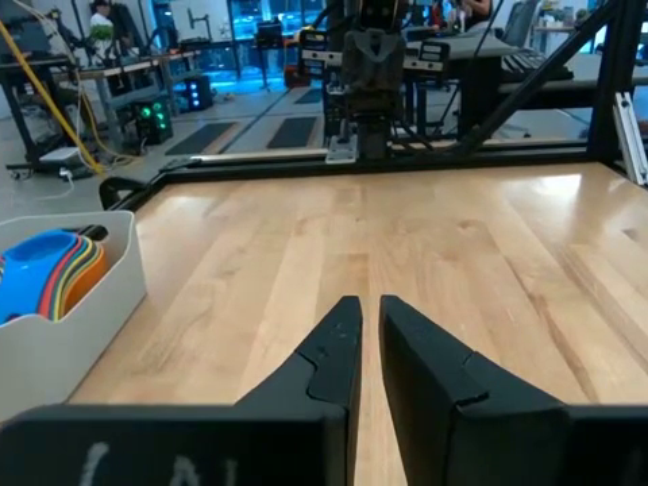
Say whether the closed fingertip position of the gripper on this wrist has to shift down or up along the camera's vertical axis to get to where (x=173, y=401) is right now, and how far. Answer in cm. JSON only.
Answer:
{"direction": "down", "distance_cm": 9.1}

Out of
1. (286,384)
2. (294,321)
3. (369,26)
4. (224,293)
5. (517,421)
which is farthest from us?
(369,26)

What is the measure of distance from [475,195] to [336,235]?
0.22m

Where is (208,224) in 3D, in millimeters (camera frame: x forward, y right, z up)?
(592, -156, 25)

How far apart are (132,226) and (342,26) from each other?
35.8cm

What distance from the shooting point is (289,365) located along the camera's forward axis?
0.230 feet

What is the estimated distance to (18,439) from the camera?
0.118 feet

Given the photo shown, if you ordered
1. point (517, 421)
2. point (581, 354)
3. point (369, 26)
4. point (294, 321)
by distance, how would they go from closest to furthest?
1. point (517, 421)
2. point (581, 354)
3. point (294, 321)
4. point (369, 26)

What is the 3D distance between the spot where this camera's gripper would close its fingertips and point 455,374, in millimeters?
44

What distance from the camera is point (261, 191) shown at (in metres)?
0.69

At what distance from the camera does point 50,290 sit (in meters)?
0.33

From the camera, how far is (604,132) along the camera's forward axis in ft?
2.17

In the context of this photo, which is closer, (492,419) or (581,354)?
(492,419)

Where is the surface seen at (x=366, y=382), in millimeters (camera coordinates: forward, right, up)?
(304, 30, -98)

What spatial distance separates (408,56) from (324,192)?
0.732 feet

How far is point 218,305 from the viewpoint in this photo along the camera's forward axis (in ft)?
1.35

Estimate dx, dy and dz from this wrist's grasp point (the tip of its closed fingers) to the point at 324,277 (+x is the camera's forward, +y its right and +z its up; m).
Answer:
(0.331, -0.011, -0.015)

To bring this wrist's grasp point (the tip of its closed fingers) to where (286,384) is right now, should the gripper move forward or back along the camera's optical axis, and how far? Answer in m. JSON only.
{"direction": "back", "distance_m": 0.045}

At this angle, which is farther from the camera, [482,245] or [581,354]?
[482,245]

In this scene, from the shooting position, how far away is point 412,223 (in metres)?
0.54

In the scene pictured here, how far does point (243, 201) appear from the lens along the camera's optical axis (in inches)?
25.84

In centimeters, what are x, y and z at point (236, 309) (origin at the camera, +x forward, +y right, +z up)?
(40.2, -8.0, -6.1)

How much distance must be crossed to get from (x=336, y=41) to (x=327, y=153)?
23.8 cm

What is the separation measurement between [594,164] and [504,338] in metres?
0.48

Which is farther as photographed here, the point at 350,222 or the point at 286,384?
the point at 350,222

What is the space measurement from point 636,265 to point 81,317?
0.49 m

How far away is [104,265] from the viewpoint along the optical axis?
0.40 metres
